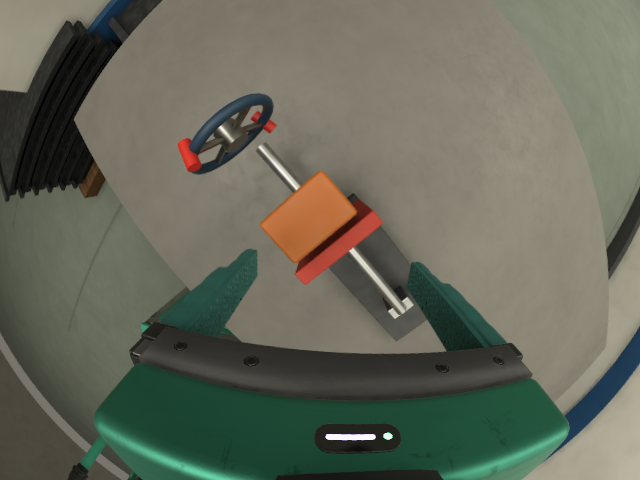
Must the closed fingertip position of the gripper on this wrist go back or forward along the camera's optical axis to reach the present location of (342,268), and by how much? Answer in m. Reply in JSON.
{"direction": "forward", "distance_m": 0.246}

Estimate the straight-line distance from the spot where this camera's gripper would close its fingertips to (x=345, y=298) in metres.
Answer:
0.302

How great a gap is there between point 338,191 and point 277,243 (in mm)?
85

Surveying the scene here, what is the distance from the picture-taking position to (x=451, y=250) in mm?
459

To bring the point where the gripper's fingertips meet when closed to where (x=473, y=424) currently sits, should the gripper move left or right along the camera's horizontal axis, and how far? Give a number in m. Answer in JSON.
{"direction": "right", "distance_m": 0.026}

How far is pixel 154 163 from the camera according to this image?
433 millimetres

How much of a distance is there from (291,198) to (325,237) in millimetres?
54

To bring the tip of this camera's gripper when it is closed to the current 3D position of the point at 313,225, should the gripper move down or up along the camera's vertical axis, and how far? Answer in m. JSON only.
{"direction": "up", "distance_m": 0.040}

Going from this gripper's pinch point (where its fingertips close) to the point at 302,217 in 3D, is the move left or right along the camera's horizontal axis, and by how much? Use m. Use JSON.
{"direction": "left", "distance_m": 0.030}

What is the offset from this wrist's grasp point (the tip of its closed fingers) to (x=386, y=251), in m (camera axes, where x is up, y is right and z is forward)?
(0.004, 0.108, 0.235)

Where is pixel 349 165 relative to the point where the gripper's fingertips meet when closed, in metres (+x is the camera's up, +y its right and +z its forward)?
(0.155, 0.040, 0.220)

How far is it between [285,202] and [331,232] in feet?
0.188

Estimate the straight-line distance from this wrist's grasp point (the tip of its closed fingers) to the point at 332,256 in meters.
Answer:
0.085

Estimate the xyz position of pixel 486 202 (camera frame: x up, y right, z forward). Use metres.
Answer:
(0.076, 0.338, 0.431)

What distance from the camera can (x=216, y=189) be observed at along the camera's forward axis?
44.5 cm

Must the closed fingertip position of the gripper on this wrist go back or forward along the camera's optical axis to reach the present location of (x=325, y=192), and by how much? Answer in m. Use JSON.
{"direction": "forward", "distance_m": 0.047}

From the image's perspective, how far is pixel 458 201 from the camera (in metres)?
0.434

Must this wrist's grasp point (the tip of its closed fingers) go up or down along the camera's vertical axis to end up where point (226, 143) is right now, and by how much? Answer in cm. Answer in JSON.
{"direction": "up", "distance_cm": 11.9}

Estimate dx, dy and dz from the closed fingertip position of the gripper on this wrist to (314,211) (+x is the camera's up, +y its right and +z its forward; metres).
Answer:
(0.054, -0.017, 0.052)

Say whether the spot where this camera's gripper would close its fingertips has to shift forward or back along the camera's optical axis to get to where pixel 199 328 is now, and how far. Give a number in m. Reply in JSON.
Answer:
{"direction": "back", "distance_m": 0.104}
